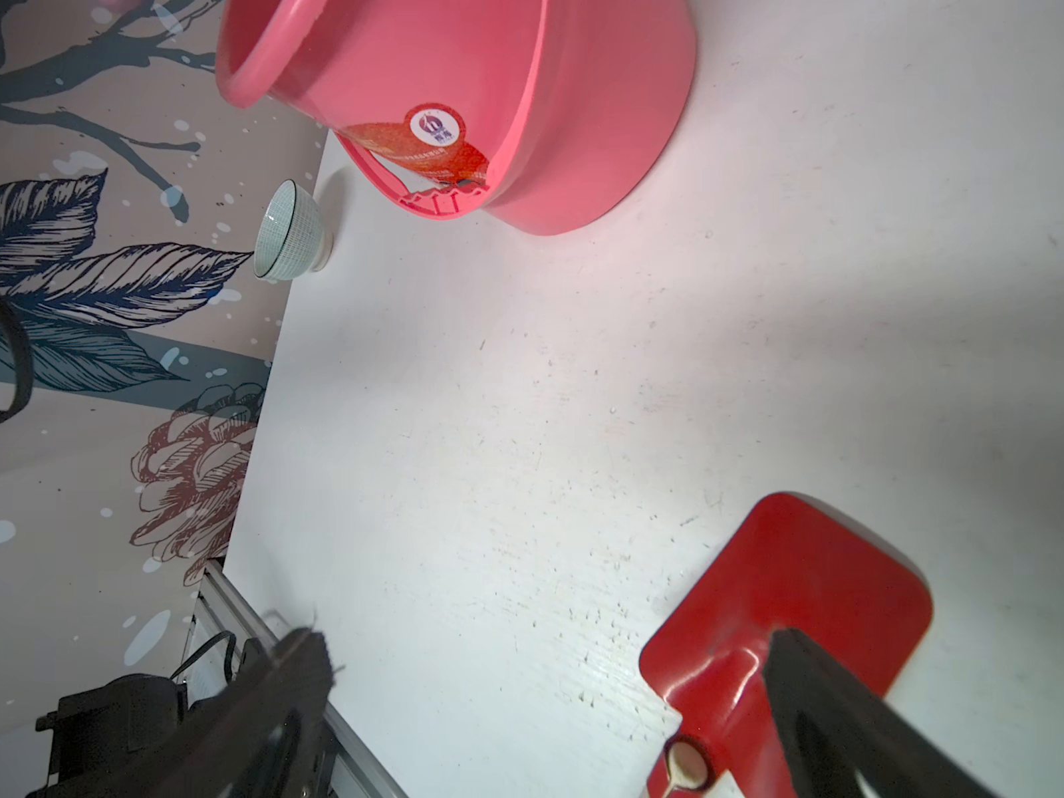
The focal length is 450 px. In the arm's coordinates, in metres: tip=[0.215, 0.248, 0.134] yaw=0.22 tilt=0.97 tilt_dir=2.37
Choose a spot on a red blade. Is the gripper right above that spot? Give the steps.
Red blade: pixel (785, 608)
Spot straight below the gripper: (720, 604)
Offset right in the picture: about 0.021 m
Offset up in the picture: about -0.001 m
Picture right, in the arm's axes = (cos(yaw), sin(yaw)) = (cos(0.22), sin(0.22)) = (0.976, 0.218)
Picture up, in the arm's axes = (-sin(yaw), cos(yaw)) = (-0.218, 0.976)
Move = offset right * picture right + offset up * picture up = 0.021 * (0.976, 0.218) + (-0.001) * (-0.218, 0.976) = (0.021, 0.004) m
Target = tip + move = (0.215, 0.248) + (0.021, 0.004) = (0.236, 0.252) m
Length of the move = sqrt(0.021^2 + 0.004^2) = 0.021 m
Lined up (within 0.02 m)? 0.021 >= 0.02, so no
